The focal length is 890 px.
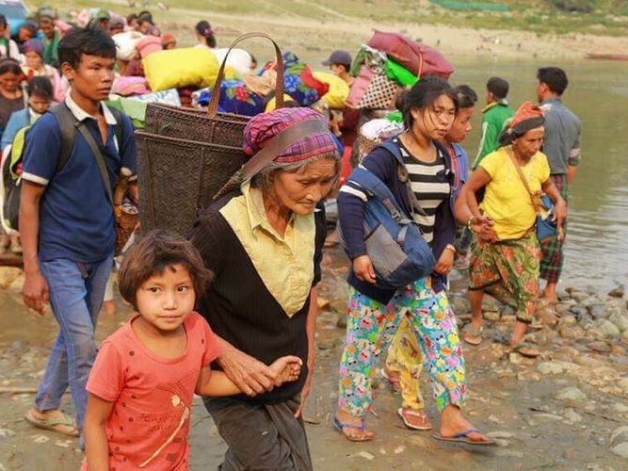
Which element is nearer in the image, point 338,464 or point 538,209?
point 338,464

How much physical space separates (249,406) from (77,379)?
1227 mm

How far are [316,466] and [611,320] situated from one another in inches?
150

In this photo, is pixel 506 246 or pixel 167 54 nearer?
pixel 506 246

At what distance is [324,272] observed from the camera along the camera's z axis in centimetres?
809

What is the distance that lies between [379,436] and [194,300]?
2314 millimetres

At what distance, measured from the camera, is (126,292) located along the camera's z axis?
281 cm

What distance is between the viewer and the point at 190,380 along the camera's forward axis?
9.60 feet

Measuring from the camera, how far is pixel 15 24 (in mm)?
13816

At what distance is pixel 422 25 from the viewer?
45483 mm

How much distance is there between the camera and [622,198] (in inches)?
516

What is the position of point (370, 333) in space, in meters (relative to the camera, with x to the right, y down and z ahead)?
(0.30, 0.52, 4.69)

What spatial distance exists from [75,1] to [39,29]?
2057 cm

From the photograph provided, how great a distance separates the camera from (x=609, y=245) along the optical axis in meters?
10.5

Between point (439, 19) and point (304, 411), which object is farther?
point (439, 19)

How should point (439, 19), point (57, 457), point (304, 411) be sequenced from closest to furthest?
point (57, 457) → point (304, 411) → point (439, 19)

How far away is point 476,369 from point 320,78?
3.70m

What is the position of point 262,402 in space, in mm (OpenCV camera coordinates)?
(-184, 595, 3183)

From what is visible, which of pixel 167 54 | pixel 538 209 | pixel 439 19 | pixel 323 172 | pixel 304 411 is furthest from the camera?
pixel 439 19

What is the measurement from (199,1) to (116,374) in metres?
39.0

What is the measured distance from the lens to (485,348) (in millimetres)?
6519

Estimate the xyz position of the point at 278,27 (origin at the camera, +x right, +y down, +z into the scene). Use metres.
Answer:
(-1.51, -8.75, 37.68)

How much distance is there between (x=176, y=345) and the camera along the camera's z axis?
2897 millimetres
